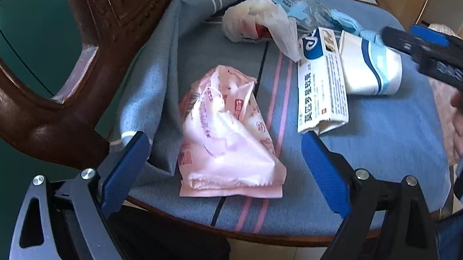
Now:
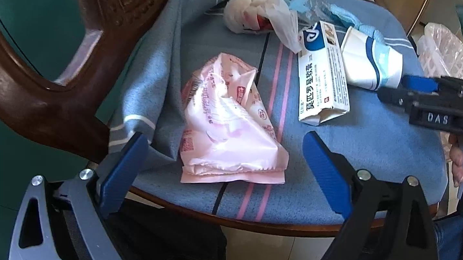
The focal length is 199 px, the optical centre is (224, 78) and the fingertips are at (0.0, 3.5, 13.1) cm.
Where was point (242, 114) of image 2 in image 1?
[239, 129]
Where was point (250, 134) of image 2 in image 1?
[247, 149]
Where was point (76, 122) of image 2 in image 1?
[76, 138]
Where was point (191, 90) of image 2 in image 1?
[189, 103]
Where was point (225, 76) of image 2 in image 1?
[223, 89]
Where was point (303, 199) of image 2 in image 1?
[301, 211]
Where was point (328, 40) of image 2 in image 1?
[327, 47]
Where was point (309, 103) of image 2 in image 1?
[307, 115]
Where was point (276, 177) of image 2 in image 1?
[274, 191]
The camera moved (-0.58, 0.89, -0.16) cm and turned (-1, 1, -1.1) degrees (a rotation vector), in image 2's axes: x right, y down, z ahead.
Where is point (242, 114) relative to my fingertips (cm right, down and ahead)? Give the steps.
Same point in image 1: (239, 129)
Lens distortion: small
With the camera's turn undone = (239, 129) rotated by (1, -1, 1.1) degrees = (235, 126)
Shift in y = 126 - 114 = 12 px
Pixels from centre = 126 - 78 = 48 px
Depth = (focal length * move down - pixels from centre * move ahead) / shift = (199 * 0.89 - 48 * (-0.16)) / 12 = (177.11 - (-7.68)) / 12 = 184.79 / 12 = 15.4 cm
Right of the camera = (x - centre x) * depth / focal length = (242 - 224) * 15.4 / 199 = 1.4 cm
Down from the camera = (y - centre y) * depth / focal length = (114 - 78) * 15.4 / 199 = 2.8 cm
From the fingertips = (right, down, depth) - fingertips = (1.4, 2.8, 15.4) - (0.0, 3.5, 13.1) = (1.4, -0.7, 2.3) cm
Between the fingers? no
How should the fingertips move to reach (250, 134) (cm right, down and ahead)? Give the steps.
Same point in image 1: (247, 149)
Lens distortion: too large to triangulate
Depth ≈ 14.2 cm
Right of the camera = (x - centre x) * depth / focal length = (250 - 224) * 14.2 / 199 = 1.9 cm
Down from the camera = (y - centre y) * depth / focal length = (134 - 78) * 14.2 / 199 = 4.0 cm
From the fingertips = (right, down, depth) - fingertips = (1.9, 4.0, 14.2) - (0.0, 3.5, 13.1) = (1.9, 0.5, 1.1) cm
Between the fingers? maybe
